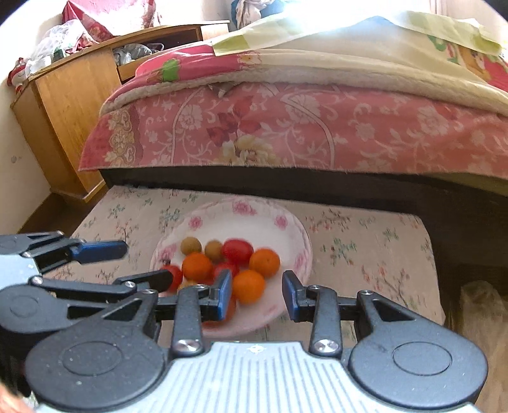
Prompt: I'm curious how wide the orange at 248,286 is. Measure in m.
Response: 0.033 m

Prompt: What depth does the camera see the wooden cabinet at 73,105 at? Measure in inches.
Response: 22.1 in

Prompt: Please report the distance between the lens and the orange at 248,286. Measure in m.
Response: 0.219 m

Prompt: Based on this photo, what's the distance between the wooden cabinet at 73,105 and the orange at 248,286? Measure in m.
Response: 0.845 m

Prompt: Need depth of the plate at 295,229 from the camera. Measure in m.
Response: 0.262 m

